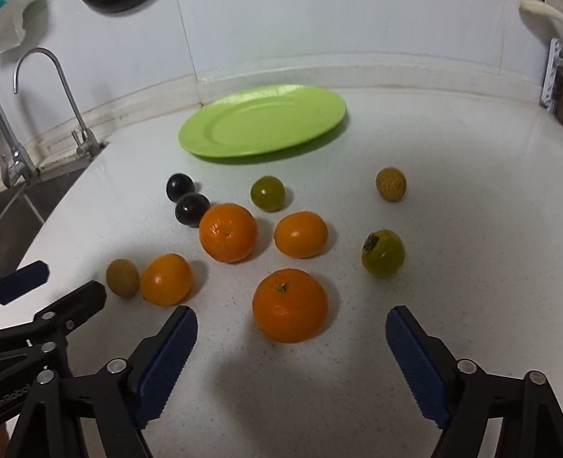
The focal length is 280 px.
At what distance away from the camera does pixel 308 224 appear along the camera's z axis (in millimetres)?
175

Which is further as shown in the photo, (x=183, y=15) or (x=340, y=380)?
(x=183, y=15)

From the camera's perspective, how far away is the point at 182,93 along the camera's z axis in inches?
17.47

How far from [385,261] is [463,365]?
9.6cm

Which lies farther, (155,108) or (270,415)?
(155,108)

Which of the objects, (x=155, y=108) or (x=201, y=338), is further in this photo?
(x=155, y=108)

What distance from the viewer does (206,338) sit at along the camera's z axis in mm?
157

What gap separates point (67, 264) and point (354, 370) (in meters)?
0.275

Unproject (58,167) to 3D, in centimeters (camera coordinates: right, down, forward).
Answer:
(-50.6, -13.8, 47.3)

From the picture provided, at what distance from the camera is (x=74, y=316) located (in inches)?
4.31

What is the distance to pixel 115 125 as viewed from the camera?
0.485m

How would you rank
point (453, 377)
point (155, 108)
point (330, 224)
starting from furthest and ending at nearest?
point (155, 108)
point (330, 224)
point (453, 377)

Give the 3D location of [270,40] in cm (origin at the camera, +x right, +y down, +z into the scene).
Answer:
(-2.0, -31.0, 38.5)

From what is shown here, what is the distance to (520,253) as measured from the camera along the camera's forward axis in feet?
0.514

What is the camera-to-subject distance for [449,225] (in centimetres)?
18.9

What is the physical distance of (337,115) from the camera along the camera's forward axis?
1.000 ft

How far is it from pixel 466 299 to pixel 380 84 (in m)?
0.399

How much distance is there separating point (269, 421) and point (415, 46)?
0.531 metres

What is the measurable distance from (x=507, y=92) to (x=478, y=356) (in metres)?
0.536

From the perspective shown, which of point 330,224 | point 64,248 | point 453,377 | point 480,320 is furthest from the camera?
point 64,248

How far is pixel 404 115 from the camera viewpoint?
0.329 meters

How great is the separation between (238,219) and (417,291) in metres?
0.123

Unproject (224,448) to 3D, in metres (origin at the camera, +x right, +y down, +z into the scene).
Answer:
(-0.030, 0.113, 0.109)
